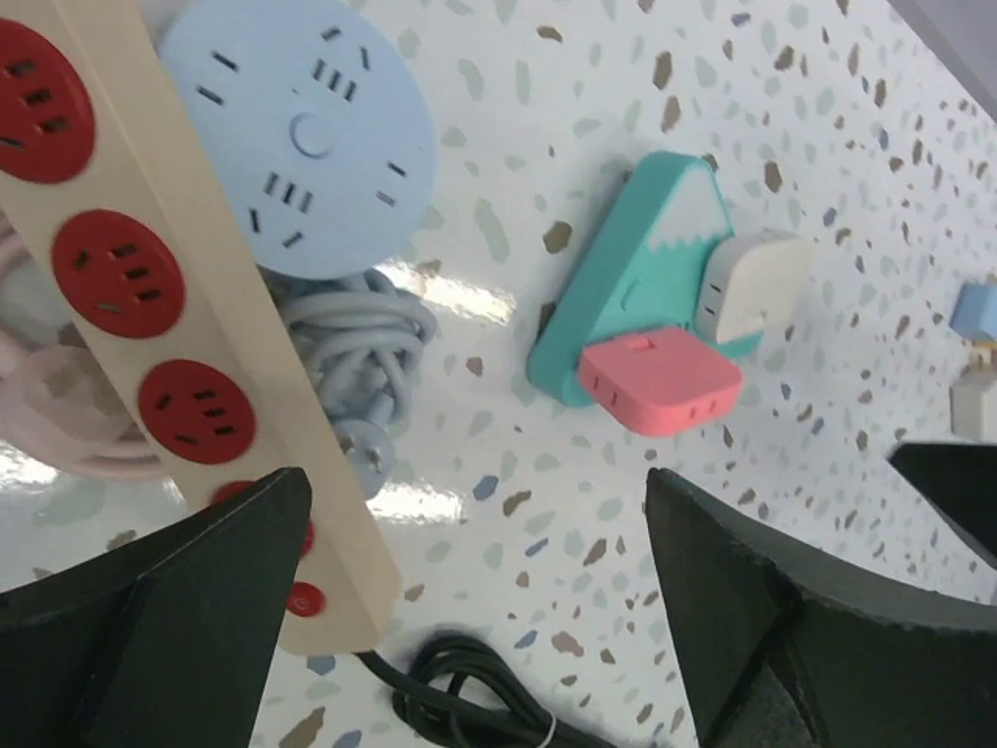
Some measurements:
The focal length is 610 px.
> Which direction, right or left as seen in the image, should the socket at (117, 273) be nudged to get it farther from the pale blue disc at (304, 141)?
Left.
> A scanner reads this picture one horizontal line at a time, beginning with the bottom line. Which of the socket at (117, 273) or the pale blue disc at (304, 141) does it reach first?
The socket.
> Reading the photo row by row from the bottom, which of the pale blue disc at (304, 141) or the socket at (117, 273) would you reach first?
The socket.
